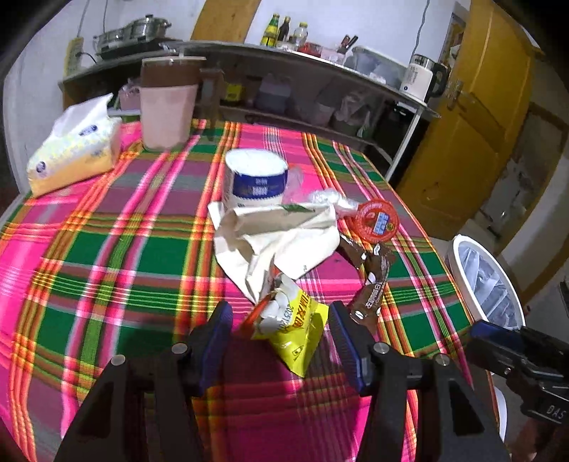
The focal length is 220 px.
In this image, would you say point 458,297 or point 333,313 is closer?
point 333,313

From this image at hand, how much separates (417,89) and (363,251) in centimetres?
90.5

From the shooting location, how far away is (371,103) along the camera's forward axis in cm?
98.3

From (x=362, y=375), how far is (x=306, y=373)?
0.195 ft

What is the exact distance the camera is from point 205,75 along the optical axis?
0.683ft

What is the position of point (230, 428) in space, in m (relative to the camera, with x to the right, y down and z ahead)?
(-0.027, 0.094, 0.083)

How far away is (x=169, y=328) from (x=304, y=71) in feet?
4.229

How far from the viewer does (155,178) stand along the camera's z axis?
0.669 feet

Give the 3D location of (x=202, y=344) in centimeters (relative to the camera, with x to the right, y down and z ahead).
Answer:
(-3.2, 3.9, 7.9)

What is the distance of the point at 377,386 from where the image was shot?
0.060 m

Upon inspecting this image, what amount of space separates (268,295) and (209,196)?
0.134 metres

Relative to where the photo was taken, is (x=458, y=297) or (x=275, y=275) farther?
(x=458, y=297)

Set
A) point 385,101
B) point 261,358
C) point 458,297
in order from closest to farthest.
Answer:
point 261,358, point 458,297, point 385,101

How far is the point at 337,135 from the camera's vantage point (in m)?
1.074

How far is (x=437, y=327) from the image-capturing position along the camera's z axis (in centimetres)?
15.9

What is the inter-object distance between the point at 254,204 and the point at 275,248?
0.035 m

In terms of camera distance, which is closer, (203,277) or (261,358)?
(261,358)

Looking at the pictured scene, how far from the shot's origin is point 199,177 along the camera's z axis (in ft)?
0.730

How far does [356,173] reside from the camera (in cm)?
33.5

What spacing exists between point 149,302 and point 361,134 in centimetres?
124.2

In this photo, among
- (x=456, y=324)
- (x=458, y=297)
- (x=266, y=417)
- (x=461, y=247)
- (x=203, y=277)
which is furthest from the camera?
(x=461, y=247)

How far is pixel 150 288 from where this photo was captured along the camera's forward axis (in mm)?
126

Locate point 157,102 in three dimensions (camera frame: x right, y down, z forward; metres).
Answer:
(-0.155, -0.182, 0.193)
